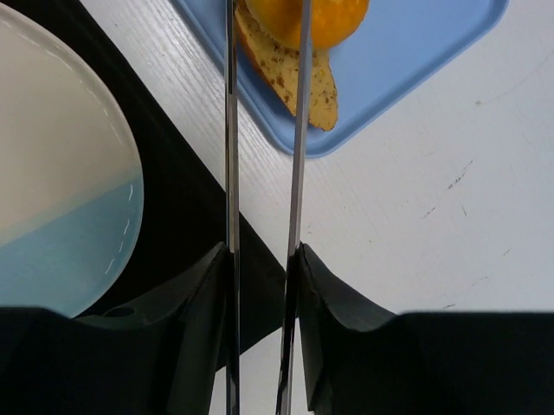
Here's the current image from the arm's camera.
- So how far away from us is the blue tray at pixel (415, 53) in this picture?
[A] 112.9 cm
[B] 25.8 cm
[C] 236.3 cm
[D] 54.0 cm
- B
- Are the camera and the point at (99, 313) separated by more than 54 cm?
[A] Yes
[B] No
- B
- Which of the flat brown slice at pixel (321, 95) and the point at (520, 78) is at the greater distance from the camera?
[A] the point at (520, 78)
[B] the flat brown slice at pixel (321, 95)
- A
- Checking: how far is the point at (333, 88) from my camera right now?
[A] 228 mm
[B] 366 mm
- A
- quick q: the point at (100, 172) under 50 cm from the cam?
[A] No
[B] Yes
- B
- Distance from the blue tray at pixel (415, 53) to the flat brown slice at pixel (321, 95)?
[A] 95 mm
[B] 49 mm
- A
